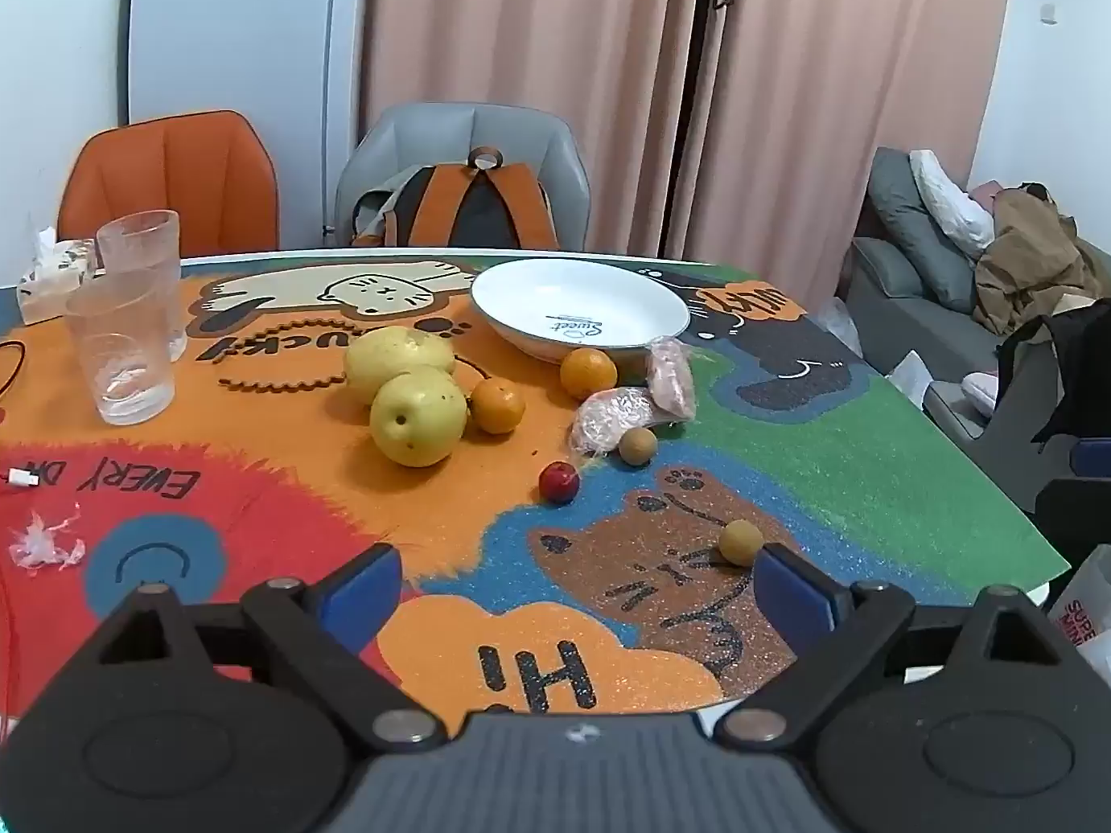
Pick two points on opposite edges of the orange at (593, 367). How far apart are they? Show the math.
Real span ~ 4.3 cm
Edge pixels: (561, 382), (612, 360)
Apparent span = sqrt((612 - 561)**2 + (382 - 360)**2) = 56 px
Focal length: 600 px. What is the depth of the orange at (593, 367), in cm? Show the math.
Distance from the camera = focal length * real span / apparent span = 600 * 4.3 / 56 = 46.1 cm
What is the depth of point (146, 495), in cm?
31.2
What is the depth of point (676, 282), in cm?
75.5
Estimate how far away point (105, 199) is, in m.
0.848
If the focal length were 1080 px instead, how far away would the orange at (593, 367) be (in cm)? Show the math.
Distance from the camera = focal length * real span / apparent span = 1080 * 4.3 / 56 = 82.9 cm
